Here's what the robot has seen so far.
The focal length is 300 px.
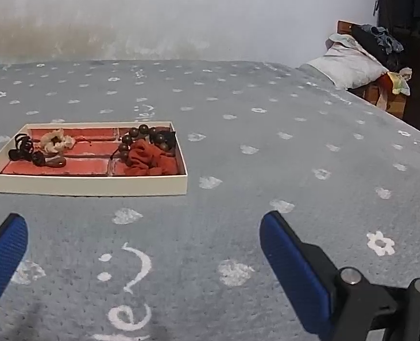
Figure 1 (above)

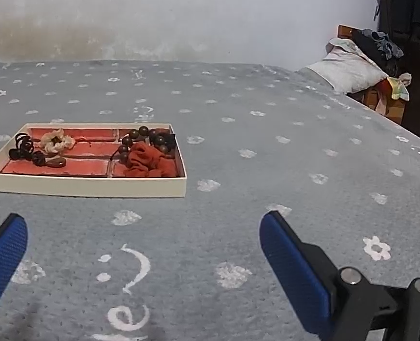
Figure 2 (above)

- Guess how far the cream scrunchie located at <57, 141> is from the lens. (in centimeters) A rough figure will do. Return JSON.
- {"value_cm": 55}
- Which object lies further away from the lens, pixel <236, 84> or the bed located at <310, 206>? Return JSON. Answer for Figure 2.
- {"value": "pixel <236, 84>"}
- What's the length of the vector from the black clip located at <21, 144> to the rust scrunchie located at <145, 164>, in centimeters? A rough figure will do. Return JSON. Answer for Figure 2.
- {"value_cm": 25}
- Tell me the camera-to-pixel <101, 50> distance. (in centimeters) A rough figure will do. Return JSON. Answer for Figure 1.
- {"value_cm": 150}
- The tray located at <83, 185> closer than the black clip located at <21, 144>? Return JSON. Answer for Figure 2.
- {"value": true}
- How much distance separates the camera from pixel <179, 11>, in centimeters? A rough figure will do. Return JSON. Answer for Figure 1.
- {"value_cm": 149}
